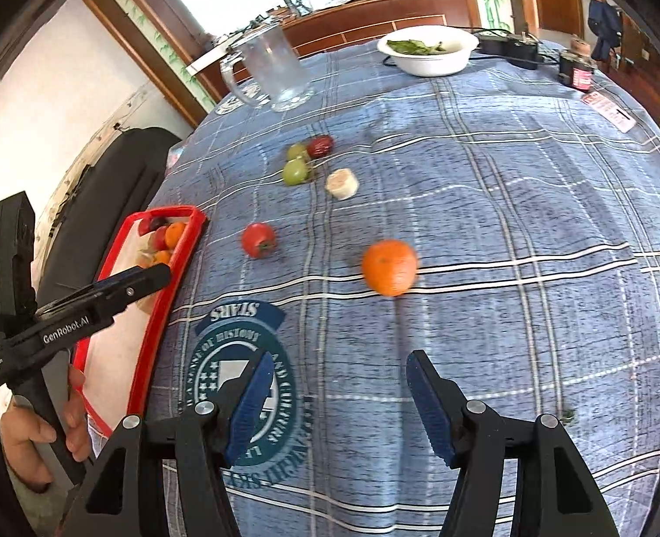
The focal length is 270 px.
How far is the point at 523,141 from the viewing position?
19.7 centimetres

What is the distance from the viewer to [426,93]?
0.24 metres

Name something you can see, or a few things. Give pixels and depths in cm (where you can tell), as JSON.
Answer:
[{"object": "clear glass mug", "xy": [272, 68]}, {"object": "small dark red fruit", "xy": [321, 145], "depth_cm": 27.1}, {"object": "red-rimmed white tray", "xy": [183, 254], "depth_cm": 26.8}, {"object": "dark chair", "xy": [108, 189]}, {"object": "pink card", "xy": [609, 110]}, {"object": "red tomato", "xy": [258, 240], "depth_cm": 22.4}]

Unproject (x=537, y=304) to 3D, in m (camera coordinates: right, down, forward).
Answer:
(0.135, 0.021, 0.136)

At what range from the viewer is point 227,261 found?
25.5 centimetres

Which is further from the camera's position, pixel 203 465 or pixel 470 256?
pixel 470 256

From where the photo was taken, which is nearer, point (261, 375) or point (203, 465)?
point (203, 465)

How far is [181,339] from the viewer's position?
235 millimetres

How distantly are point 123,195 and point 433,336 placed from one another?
4.041ft

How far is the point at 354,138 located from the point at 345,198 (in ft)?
0.30

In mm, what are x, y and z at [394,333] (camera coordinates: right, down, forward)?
(41, 41, 167)

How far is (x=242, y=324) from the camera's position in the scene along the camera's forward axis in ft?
0.71

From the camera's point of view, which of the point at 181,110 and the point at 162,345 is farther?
the point at 181,110

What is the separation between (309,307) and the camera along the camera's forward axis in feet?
0.65

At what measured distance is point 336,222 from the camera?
22.4 centimetres

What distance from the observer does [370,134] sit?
266mm

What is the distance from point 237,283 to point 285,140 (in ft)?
0.60

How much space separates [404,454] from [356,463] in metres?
0.03
